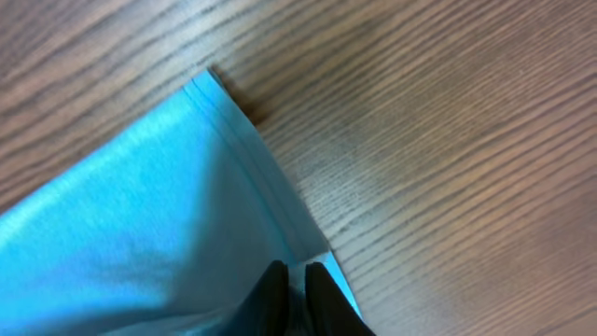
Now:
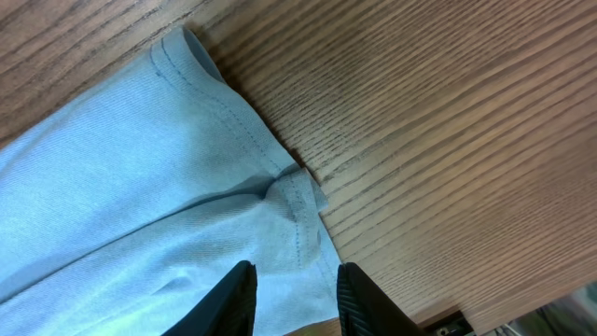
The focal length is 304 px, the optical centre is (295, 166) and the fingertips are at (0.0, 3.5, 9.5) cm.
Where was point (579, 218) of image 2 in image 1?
[585, 268]
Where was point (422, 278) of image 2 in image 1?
[434, 324]
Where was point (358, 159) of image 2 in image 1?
[370, 213]
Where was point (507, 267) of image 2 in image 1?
[519, 315]
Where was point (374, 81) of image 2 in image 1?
[383, 148]
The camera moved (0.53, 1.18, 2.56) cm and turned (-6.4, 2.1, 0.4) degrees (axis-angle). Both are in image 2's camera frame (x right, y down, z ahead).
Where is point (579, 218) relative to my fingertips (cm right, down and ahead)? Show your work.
Match in image 1: (585, 268)
Lens distortion: small
With the camera's turn undone = (585, 268) rotated by (6.4, -2.1, -0.4) degrees = (557, 227)
Shift in x = 557 − 579 = -22 px
Pixels from centre = 557 − 295 = 262 px
Depth = (focal length × move right − pixels from centre × move ahead) ÷ shift = (304 × 0.53 − 262 × 2.56) ÷ (-22) = (161.12 − 670.72) ÷ (-22) = -509.6 ÷ (-22) = 23.2 cm
Right of the camera ≈ 22.0 cm
Down from the camera ≈ 4.0 cm
Offset = (right, down, depth) − fingertips = (22.0, 4.0, 23.2) − (0.0, 3.5, 9.5) = (22.0, 0.5, 13.7) cm
Would the fingertips close on that exact spot? no
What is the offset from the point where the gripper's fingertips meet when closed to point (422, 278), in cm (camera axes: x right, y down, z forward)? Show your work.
Match in image 1: (434, 324)
Lens distortion: small
With the camera's turn undone = (434, 324) rotated by (6.4, -2.1, -0.4) degrees = (415, 280)
Shift in x = 415 − 422 = -7 px, too small to triangulate
Depth by eye ≈ 23.5 cm
Right of the camera = (x − centre x) × depth ÷ focal length = (422 − 295) × 23.5 ÷ 304 = 9.8 cm
Down from the camera = (y − centre y) × depth ÷ focal length = (278 − 166) × 23.5 ÷ 304 = 8.7 cm
Offset = (right, down, depth) − fingertips = (9.8, 8.7, 23.5) − (0.0, 3.5, 9.5) = (9.8, 5.2, 14.0) cm
Would the fingertips close on that exact spot? no
